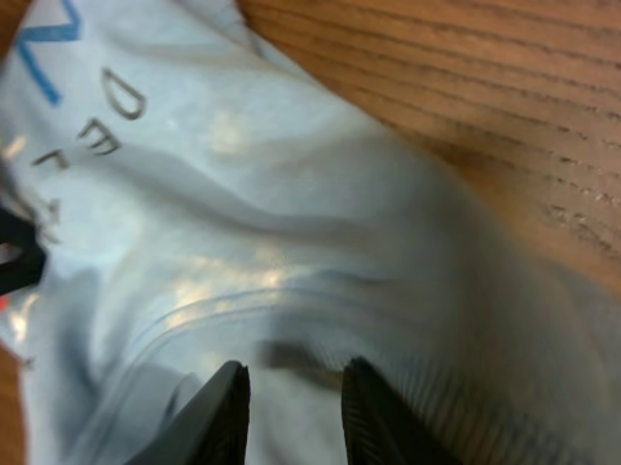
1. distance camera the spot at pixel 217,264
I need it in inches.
Approximately 5 in
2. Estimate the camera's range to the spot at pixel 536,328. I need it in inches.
Approximately 5 in
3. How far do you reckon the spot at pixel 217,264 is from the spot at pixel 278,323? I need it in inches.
Approximately 1 in
